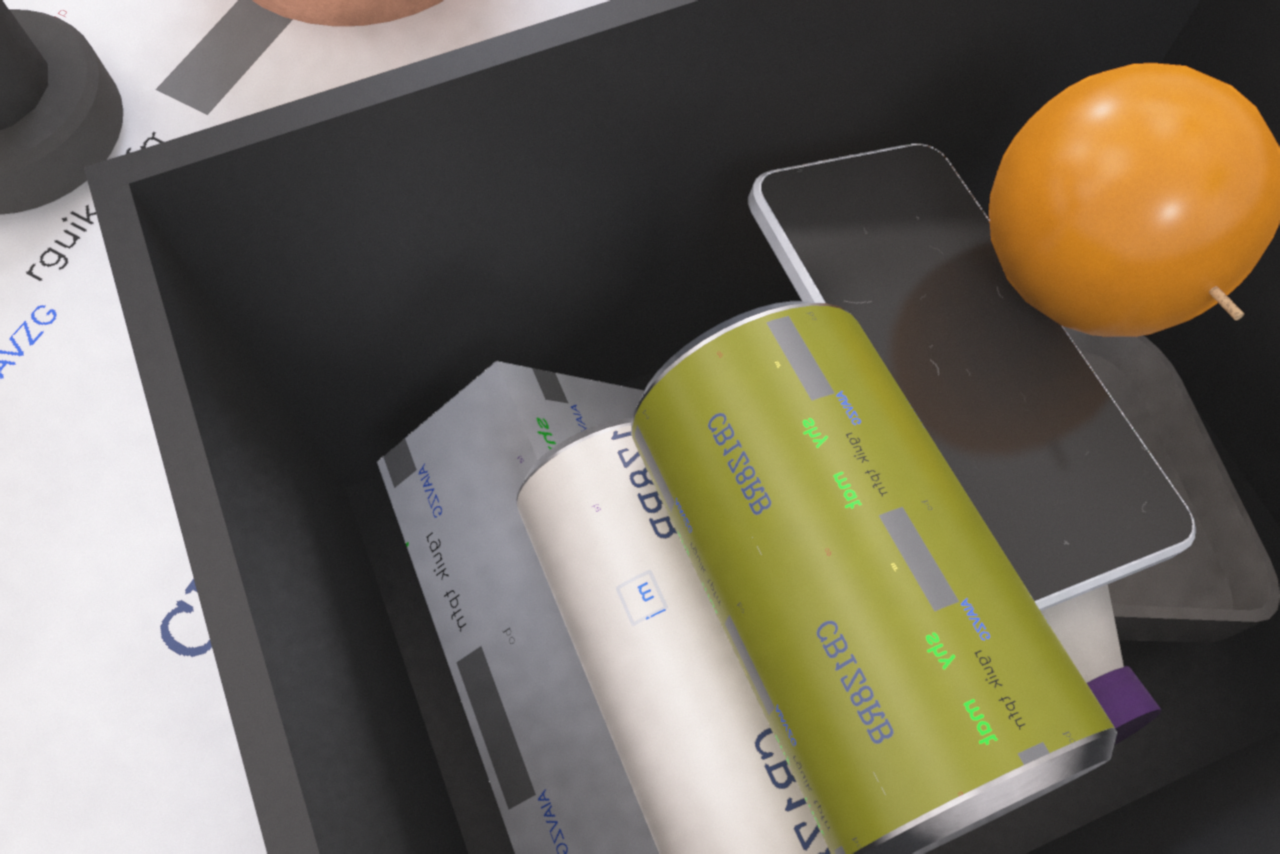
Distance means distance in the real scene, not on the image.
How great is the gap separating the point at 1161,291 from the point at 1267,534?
0.235m

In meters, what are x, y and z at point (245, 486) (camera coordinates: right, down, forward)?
(-0.097, 0.015, 0.264)

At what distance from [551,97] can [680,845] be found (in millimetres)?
200

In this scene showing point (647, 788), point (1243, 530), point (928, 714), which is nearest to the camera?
point (928, 714)

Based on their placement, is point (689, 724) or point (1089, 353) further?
point (1089, 353)

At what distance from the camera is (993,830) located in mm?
410

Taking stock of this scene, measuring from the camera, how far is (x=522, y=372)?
1.208 ft

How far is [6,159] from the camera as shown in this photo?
1.617 feet

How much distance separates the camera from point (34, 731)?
1.396ft

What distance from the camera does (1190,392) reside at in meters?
0.481

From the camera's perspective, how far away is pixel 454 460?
367 millimetres

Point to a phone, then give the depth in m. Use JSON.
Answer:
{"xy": [977, 365], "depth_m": 0.310}

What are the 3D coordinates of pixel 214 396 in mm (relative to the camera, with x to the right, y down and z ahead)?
(-106, -8, 269)

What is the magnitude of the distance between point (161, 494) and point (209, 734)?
0.107 meters

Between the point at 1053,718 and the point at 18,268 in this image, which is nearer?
the point at 1053,718

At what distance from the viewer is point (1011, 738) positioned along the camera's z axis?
0.206 meters

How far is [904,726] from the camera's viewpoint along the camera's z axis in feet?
0.692

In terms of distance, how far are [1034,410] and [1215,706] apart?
0.674ft
